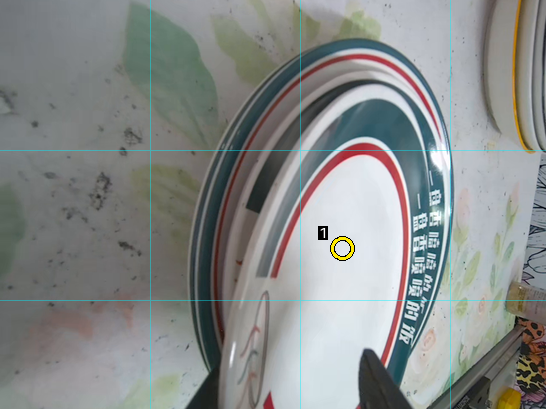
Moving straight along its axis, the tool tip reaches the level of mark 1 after 5.3 centimetres.
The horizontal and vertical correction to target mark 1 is 2.2 centimetres to the right and 0.9 centimetres up.
